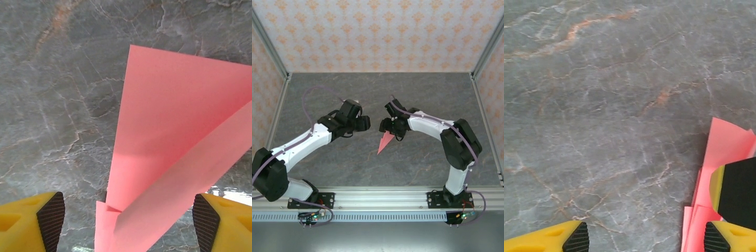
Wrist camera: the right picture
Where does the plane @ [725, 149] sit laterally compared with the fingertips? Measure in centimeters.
Right 9.1 cm
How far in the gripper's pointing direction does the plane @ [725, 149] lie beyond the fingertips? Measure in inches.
6.8 in
